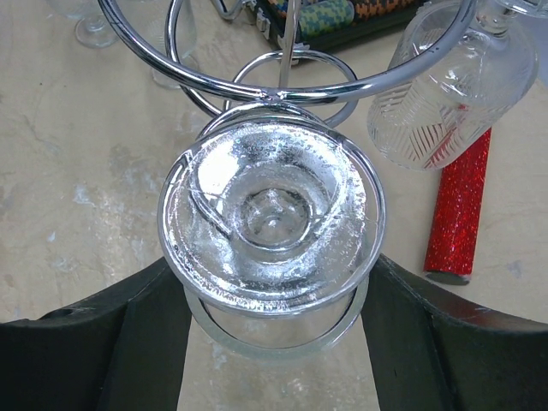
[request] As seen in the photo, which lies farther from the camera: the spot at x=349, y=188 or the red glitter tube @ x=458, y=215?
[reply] the red glitter tube @ x=458, y=215
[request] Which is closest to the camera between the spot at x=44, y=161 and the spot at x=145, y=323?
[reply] the spot at x=145, y=323
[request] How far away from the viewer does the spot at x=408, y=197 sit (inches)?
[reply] approx. 13.9 inches
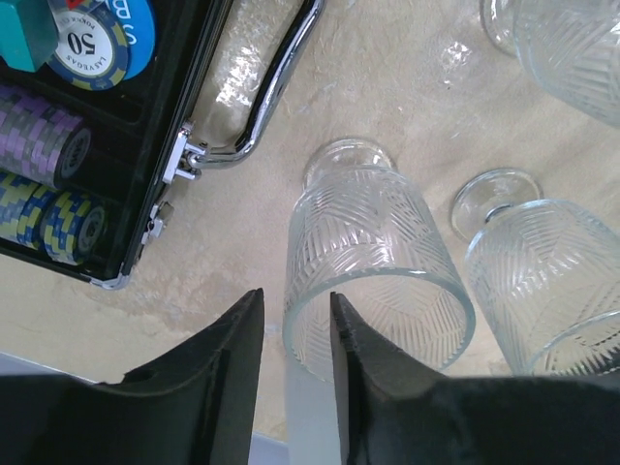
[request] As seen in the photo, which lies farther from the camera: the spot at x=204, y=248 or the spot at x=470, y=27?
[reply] the spot at x=204, y=248
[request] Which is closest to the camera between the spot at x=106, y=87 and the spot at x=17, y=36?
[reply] the spot at x=17, y=36
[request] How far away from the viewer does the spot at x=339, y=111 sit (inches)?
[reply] approx. 7.8 inches
